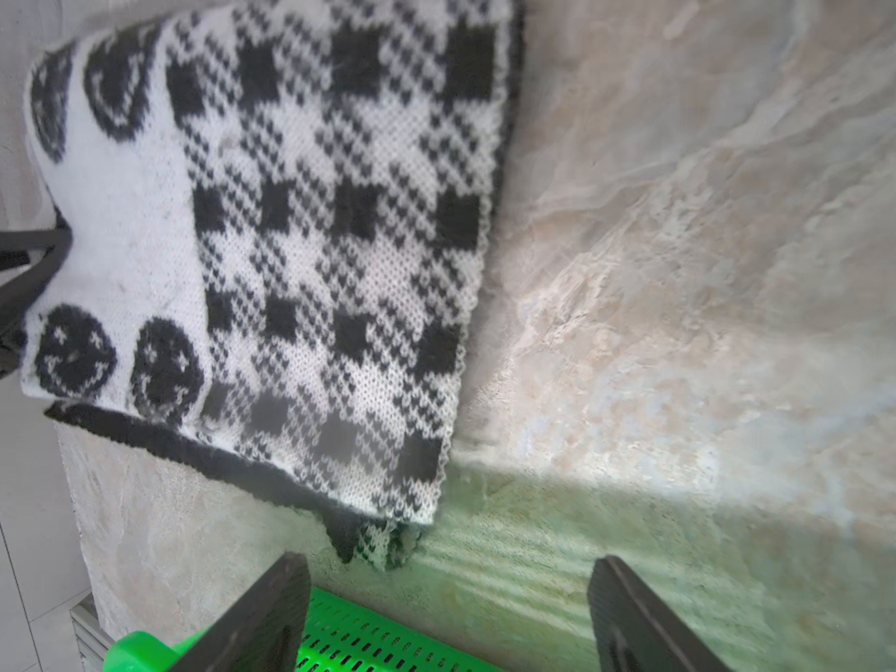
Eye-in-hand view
The green basket located at (354, 640), relative to the gripper: left side or right side?

left

Project the fingertip-to-green basket located at (354, 640) vector onto the approach axis: how long is it (cm)?

6.2 centimetres

